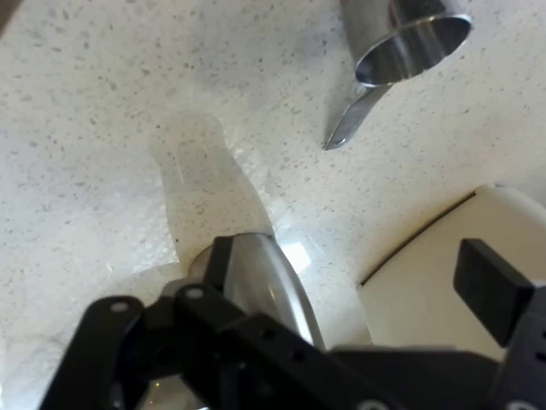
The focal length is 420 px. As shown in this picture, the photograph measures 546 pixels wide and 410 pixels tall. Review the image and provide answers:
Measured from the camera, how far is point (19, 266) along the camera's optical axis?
9.55 inches

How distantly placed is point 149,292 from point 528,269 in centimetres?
30.3

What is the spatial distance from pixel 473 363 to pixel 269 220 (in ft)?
0.715

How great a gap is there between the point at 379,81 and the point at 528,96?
16.7cm

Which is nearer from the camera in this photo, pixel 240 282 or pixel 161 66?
pixel 161 66

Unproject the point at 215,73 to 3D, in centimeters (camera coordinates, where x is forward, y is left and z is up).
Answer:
(19.9, 2.7, 6.3)

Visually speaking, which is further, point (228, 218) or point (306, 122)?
point (228, 218)

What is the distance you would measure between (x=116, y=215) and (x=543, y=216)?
34.8 cm

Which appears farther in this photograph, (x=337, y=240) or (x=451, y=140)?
(x=337, y=240)

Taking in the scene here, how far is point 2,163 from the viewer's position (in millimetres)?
191

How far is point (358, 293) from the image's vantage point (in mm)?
448

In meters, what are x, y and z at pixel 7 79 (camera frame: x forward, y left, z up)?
(0.166, 0.106, 0.050)

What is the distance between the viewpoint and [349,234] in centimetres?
36.1

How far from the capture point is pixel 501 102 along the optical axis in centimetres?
30.2

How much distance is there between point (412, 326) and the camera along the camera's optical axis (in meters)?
0.377

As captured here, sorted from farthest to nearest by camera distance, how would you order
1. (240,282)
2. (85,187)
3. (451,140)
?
(451,140), (240,282), (85,187)

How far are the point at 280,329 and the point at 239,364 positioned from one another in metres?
0.012

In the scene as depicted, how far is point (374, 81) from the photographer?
0.210 meters

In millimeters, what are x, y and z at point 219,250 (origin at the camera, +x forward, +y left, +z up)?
(142, 18, -16)

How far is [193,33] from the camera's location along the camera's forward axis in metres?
0.181

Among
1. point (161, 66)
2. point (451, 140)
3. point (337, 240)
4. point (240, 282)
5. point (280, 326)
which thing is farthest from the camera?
point (337, 240)

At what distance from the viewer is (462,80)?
27.0cm

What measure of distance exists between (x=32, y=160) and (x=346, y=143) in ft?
0.588
